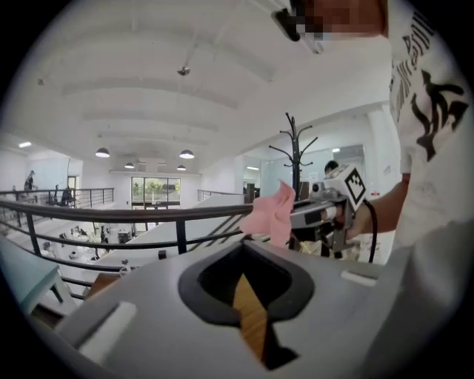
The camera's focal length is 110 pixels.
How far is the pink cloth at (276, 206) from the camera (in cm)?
19.4
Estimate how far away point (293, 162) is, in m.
0.771
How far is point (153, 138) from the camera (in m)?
4.015
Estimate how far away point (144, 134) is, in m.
3.754
